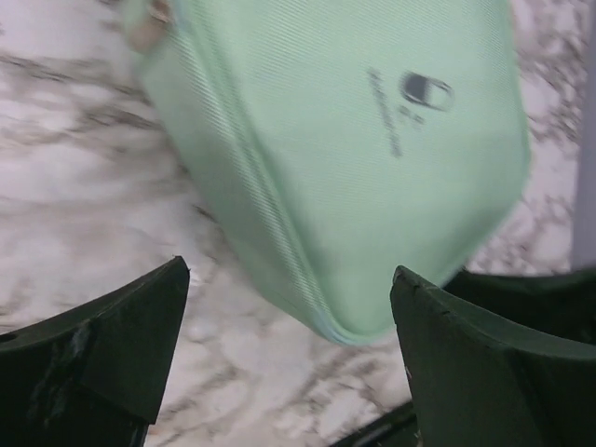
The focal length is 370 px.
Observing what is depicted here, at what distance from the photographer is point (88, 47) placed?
20.7 cm

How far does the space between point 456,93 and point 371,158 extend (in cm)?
8.2

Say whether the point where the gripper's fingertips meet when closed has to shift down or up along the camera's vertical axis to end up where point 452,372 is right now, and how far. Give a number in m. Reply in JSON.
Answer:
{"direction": "down", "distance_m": 0.017}

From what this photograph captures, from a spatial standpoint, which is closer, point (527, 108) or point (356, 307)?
point (356, 307)

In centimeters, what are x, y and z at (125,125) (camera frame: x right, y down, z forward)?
(-10.8, -6.3, 22.3)

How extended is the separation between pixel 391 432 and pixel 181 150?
1.210 feet

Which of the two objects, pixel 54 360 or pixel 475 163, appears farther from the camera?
pixel 475 163

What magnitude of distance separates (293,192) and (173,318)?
0.078m

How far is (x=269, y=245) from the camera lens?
7.61 inches

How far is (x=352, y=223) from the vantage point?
0.200m

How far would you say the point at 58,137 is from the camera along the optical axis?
0.206m

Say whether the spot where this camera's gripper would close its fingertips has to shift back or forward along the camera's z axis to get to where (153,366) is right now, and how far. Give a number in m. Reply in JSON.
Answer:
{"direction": "back", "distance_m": 0.029}

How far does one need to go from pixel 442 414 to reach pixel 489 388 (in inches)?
1.14

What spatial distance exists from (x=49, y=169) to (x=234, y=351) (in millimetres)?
177

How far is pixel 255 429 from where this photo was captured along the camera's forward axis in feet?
1.000

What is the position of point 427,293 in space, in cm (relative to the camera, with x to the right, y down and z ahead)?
(3.8, 2.0, 10.8)

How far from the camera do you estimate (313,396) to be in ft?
1.092

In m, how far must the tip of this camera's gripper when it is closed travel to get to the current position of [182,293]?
0.043

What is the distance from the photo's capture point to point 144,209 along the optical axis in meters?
0.235

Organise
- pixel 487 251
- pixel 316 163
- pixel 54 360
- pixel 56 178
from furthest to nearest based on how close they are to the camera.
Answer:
pixel 487 251, pixel 56 178, pixel 316 163, pixel 54 360

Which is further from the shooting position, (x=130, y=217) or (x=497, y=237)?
(x=497, y=237)

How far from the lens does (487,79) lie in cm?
24.3

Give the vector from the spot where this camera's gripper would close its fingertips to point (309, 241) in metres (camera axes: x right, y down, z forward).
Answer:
(0.011, -0.012, 0.038)

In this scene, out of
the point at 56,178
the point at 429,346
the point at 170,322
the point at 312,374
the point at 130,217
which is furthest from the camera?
the point at 312,374

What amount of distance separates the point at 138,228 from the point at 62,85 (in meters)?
0.092

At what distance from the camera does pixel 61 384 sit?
0.245 feet

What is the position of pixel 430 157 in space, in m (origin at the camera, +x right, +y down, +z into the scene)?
(0.081, -0.043, 0.225)
